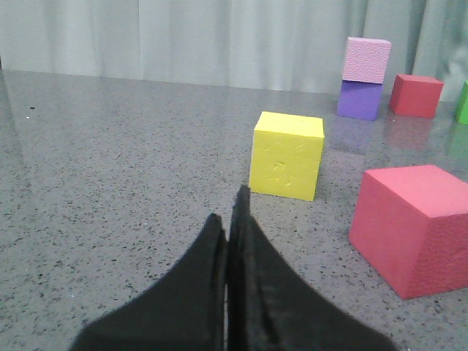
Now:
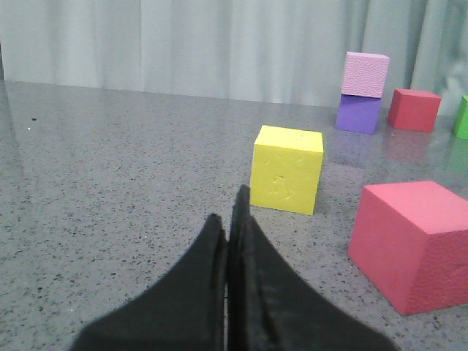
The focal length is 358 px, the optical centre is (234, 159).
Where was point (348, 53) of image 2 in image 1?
[349, 39]
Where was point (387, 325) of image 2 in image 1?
[387, 308]
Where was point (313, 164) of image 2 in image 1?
[313, 150]
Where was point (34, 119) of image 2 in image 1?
[32, 108]
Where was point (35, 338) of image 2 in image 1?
[36, 323]
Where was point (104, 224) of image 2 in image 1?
[104, 212]
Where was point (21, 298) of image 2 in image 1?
[22, 285]
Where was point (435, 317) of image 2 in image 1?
[436, 301]
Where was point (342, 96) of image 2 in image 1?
[343, 82]
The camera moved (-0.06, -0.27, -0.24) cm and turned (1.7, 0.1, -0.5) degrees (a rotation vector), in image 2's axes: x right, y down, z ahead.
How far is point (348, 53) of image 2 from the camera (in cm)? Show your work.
Match in image 1: (349, 39)
Lens distortion: small
With the camera's turn undone = (349, 39) rotated by (-1.7, -0.1, 0.5) degrees = (348, 52)
Parallax in y = 52 - 53 = -1 px, too small to triangulate
Depth: about 56.3 cm
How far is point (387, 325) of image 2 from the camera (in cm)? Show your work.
Match in image 1: (387, 308)
Lens distortion: small
With the camera's turn undone = (387, 308) rotated by (-1.7, -0.1, 0.5) degrees = (387, 322)
Parallax in y = 322 - 325 = -3 px, too small to triangulate
Depth: about 21.2 cm
